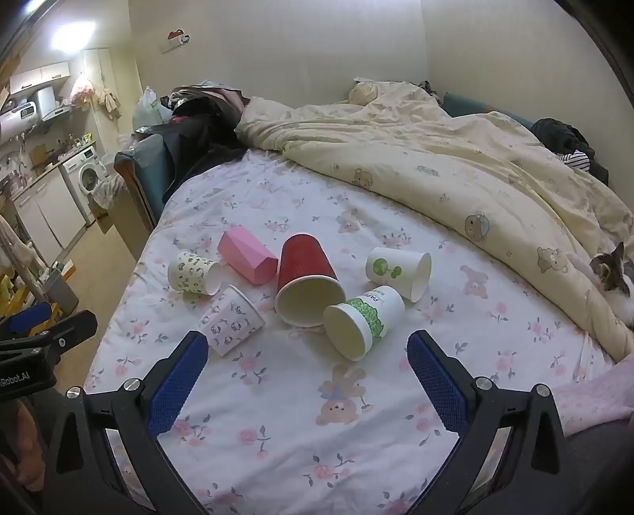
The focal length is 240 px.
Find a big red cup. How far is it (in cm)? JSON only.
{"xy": [309, 287], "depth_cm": 27.9}
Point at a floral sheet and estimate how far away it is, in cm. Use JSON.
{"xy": [256, 440], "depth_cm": 20.3}
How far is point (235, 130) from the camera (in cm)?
102.5
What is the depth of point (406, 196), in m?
0.46
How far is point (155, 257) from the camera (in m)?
0.43
